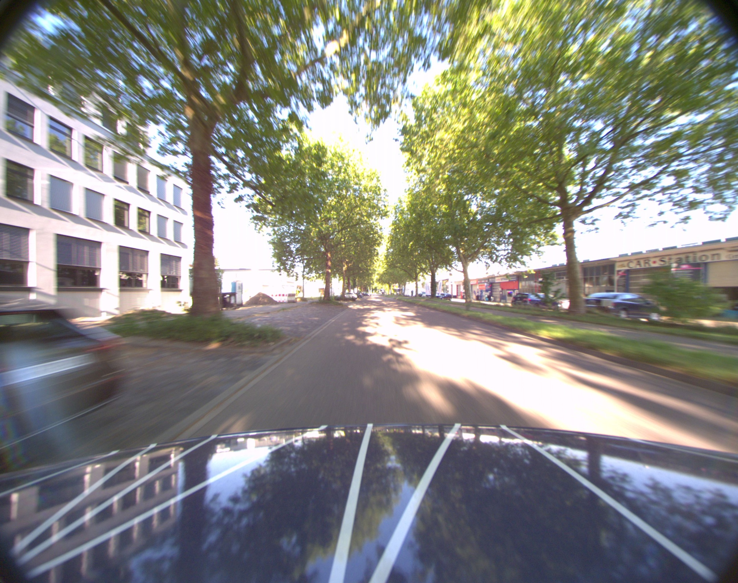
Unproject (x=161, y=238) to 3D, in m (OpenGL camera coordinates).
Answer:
(-17.74, 4.76, -22.02)

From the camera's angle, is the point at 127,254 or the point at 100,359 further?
the point at 127,254

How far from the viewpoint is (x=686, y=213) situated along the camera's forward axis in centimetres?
1337

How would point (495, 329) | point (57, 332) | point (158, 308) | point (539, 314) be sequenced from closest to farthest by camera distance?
point (57, 332) < point (495, 329) < point (539, 314) < point (158, 308)

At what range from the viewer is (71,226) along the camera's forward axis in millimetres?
15475

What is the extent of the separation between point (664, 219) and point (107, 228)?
3333cm

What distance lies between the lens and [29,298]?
13.6 metres

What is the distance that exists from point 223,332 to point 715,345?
1199 cm

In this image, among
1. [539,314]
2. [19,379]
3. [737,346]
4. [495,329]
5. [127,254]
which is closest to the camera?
[19,379]

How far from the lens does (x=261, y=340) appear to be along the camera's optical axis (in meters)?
7.01

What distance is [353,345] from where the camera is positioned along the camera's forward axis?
802 cm

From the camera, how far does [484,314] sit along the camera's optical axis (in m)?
13.0

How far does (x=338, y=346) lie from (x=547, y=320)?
799 cm

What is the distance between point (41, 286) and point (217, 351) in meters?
16.2

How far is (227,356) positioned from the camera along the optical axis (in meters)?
6.07

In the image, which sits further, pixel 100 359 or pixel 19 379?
pixel 100 359

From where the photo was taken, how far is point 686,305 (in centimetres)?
902

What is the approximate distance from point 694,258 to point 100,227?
42.8m

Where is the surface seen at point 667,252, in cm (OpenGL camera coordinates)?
(2480, 348, -2163)

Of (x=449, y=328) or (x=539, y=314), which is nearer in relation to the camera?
(x=449, y=328)

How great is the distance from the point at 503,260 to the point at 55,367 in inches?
1341

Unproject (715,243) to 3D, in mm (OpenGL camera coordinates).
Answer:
(24760, 3638, -18586)

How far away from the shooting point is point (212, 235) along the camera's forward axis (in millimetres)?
7288
